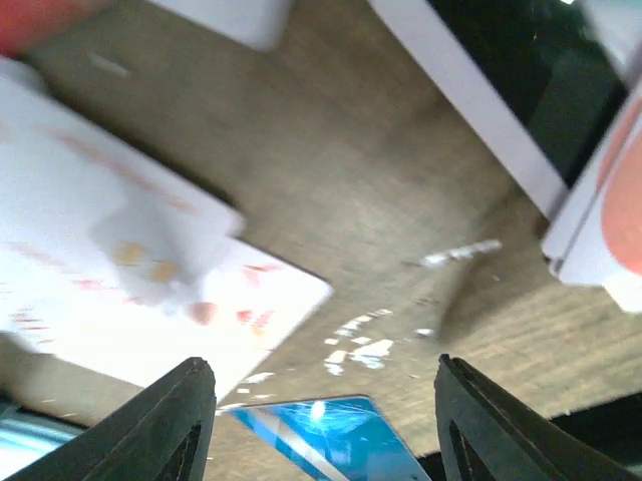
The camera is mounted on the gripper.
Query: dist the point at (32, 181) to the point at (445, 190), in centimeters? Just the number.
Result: 7.7
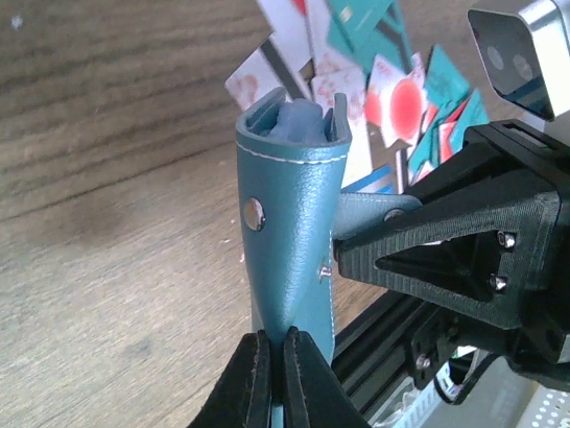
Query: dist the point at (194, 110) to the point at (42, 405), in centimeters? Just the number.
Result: 16.8
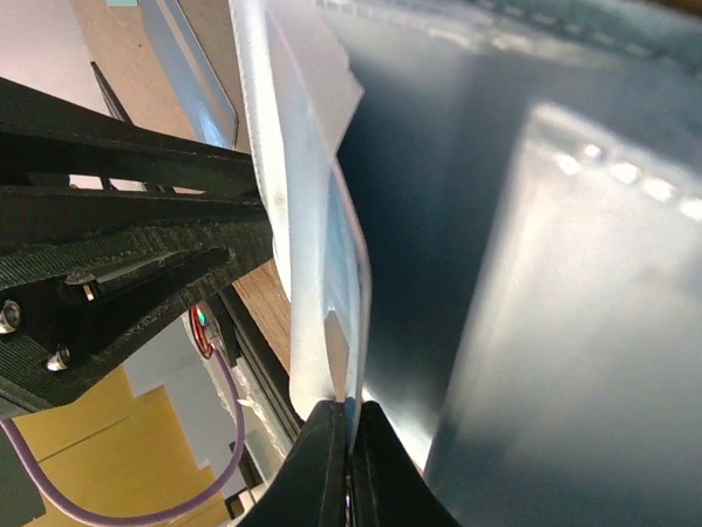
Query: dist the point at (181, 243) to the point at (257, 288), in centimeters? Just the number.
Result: 10.8
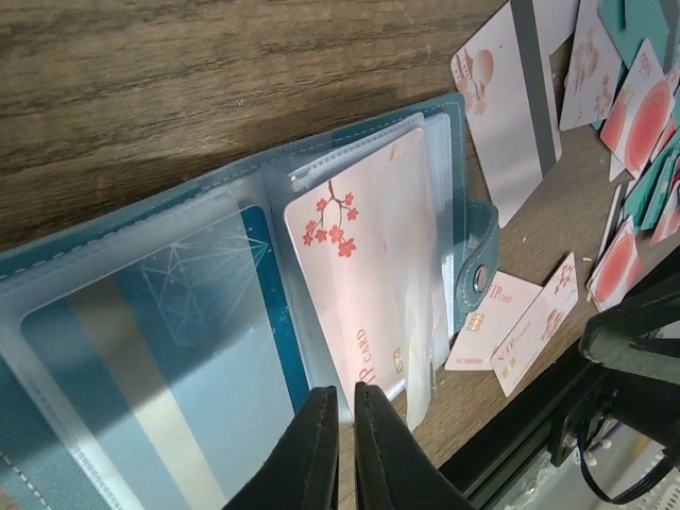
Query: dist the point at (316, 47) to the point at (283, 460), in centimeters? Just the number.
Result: 9.8
